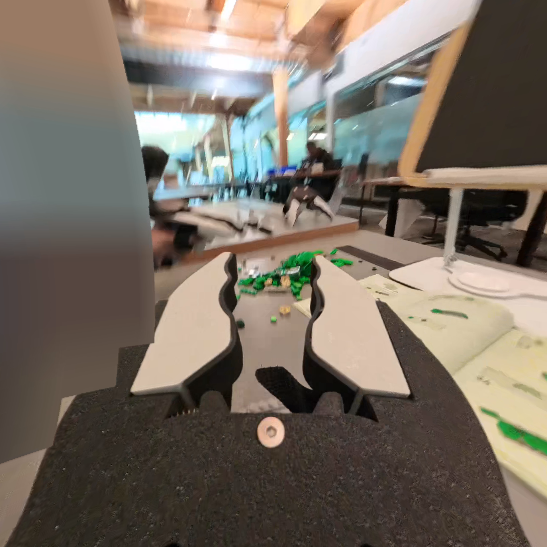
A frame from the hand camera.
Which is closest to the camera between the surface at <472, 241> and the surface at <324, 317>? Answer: surface at <324, 317>
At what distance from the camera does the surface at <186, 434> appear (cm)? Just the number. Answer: 4.9
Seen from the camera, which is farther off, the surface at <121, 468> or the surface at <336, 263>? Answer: surface at <336, 263>
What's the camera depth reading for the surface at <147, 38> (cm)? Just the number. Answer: 349.9
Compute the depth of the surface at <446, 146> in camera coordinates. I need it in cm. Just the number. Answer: 34.7
